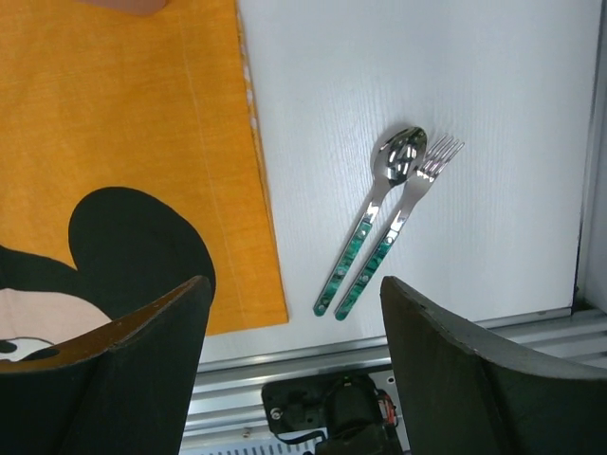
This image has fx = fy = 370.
**Question:** Tell which is farther away: the spot at (294, 204) or the spot at (251, 25).
**Answer:** spot at (294, 204)

**Question:** Is the spot at (121, 349) or is the spot at (499, 95) the farther one from the camera?
**Answer:** spot at (499, 95)

**Question:** At what distance from the camera does the spot at (1, 190) appear? Report lengths in cm.
**Answer:** 34.1

**Question:** Report the depth value at the spot at (375, 258). Report lengths in cm.
**Answer:** 37.6

**Question:** The spot at (121, 349) from the spot at (529, 71), distance? Report lengths in cm.
**Answer:** 38.8

**Question:** How much distance lies between the spot at (375, 258) and the spot at (1, 190), point to point? Report lengths in cm.
**Answer:** 36.0

